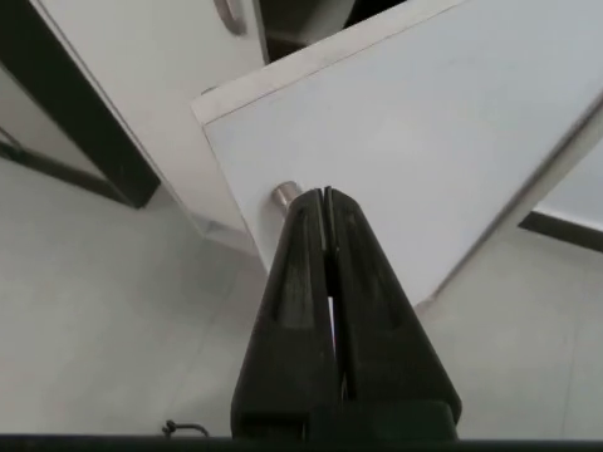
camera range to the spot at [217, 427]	32.7 inches
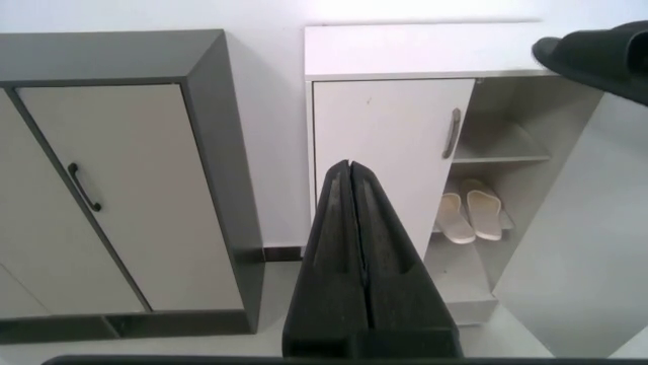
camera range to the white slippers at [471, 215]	32.3 inches
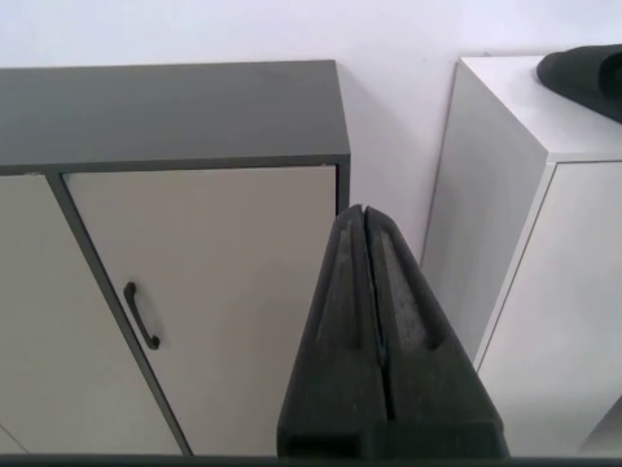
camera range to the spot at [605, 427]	31.3 inches
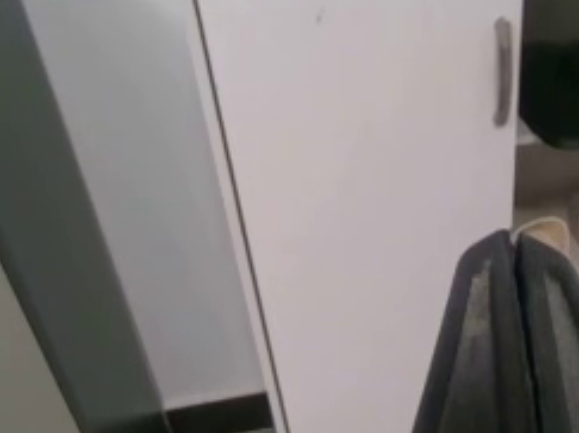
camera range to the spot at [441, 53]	24.6 inches
